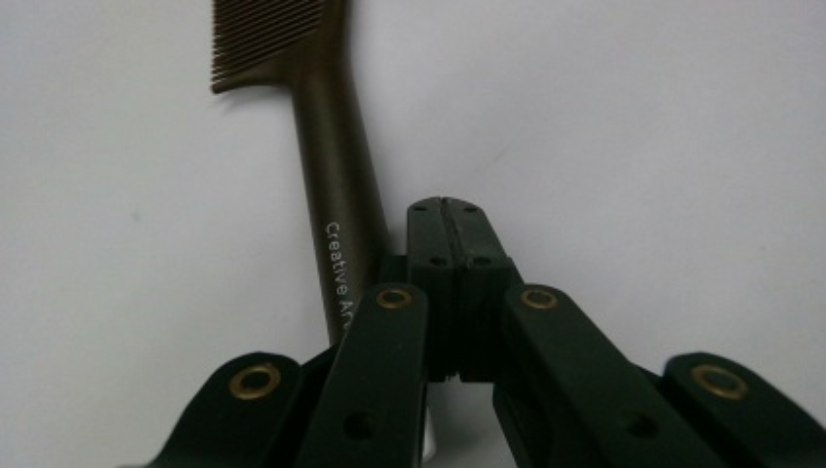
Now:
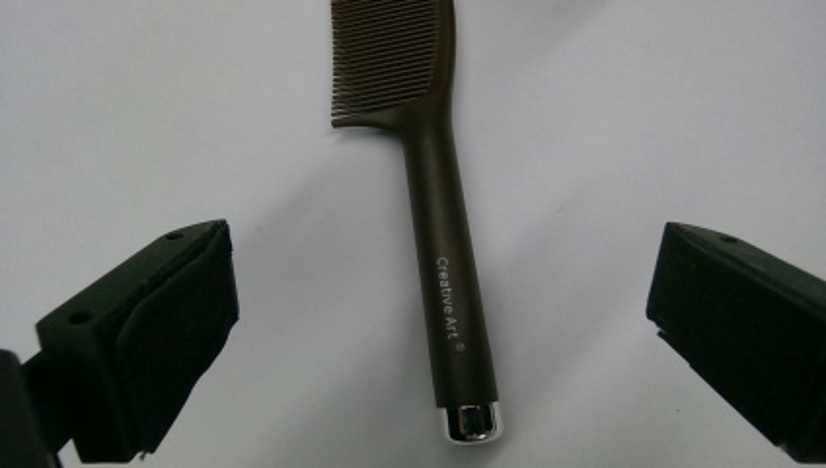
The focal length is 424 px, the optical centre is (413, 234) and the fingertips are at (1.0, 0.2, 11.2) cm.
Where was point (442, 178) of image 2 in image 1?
[335, 127]
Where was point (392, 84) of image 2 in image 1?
[276, 31]
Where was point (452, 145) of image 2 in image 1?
[351, 88]
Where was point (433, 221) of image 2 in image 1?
[324, 179]
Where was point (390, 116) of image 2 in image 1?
[273, 66]
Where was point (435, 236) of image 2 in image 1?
[328, 196]
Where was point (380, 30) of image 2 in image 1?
out of view
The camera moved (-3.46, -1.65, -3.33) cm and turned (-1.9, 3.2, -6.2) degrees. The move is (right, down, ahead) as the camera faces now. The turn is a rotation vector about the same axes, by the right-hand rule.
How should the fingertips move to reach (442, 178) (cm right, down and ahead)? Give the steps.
Match in image 1: (335, 127)
Lens distortion: small
With the camera's turn undone = (335, 127) rotated by (1.9, -3.2, 6.2) degrees = (323, 101)
Parallax in x = 323 - 442 = -119 px
Pixels from centre = 323 - 413 = -90 px
Depth = (focal length × move right - pixels from centre × move ahead) / parallax = (424 × (-3.46) - (-90) × (-3.33)) / (-119) = (-1467.04 - 299.7) / (-119) = -1766.74 / (-119) = 14.8 cm
Right of the camera = (x - centre x) × depth / focal length = (442 - 413) × 14.8 / 424 = 1.0 cm
Down from the camera = (y - centre y) × depth / focal length = (178 - 234) × 14.8 / 424 = -2.0 cm
From the fingertips = (right, down, depth) - fingertips = (1.0, -2.0, 14.8) - (1.0, 0.2, 11.2) = (0.0, -2.2, 3.6) cm
If I closed now, would that point be between the fingertips? no
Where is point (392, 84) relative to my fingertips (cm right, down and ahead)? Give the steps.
Match in image 1: (276, 31)
Lens distortion: small
With the camera's turn undone = (276, 31) rotated by (1.9, -3.2, 6.2) degrees = (271, -6)
Parallax in x = 271 - 392 = -121 px
Pixels from centre = 271 - 413 = -142 px
Depth = (focal length × move right - pixels from centre × move ahead) / parallax = (424 × (-3.46) - (-142) × (-3.33)) / (-121) = (-1467.04 - 472.86) / (-121) = -1939.9 / (-121) = 16.0 cm
Right of the camera = (x - centre x) × depth / focal length = (392 - 413) × 16.0 / 424 = -0.8 cm
Down from the camera = (y - centre y) × depth / focal length = (84 - 234) × 16.0 / 424 = -5.7 cm
From the fingertips = (right, down, depth) - fingertips = (-0.8, -5.7, 16.0) - (1.0, 0.2, 11.2) = (-1.8, -5.9, 4.8) cm
If I closed now, would that point be between the fingertips? no
